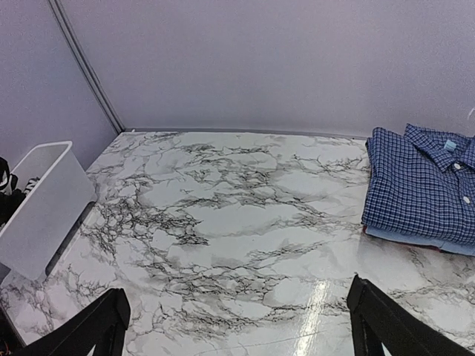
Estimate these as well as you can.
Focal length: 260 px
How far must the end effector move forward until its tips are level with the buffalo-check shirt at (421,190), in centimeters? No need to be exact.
19 cm
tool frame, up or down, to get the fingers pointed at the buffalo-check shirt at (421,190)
down
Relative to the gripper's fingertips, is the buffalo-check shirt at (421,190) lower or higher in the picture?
higher
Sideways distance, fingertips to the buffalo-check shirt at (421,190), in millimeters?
265 mm right
